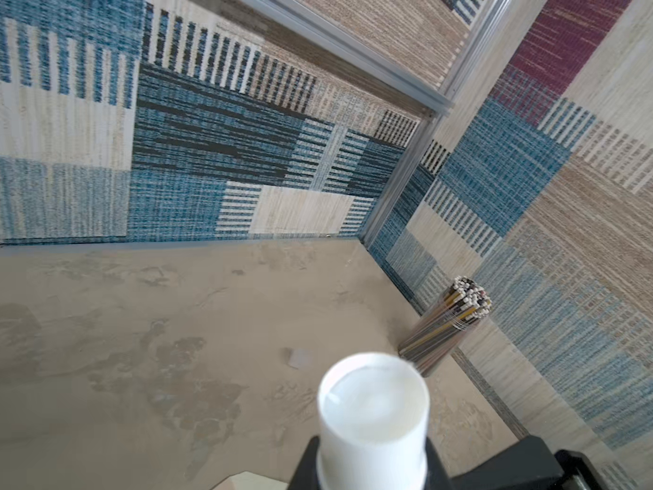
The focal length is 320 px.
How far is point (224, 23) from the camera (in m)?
0.415
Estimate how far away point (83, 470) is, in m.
0.299
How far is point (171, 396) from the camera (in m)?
0.379
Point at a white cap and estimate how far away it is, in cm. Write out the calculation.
Location: (372, 459)
Edges: (320, 441), (425, 441)
Size in pixels = 425 - 320 = 105 px
Real size: about 2.1 cm
Distance = focal length * real size / size in pixels = 320 * 2.1 / 105 = 6.4 cm
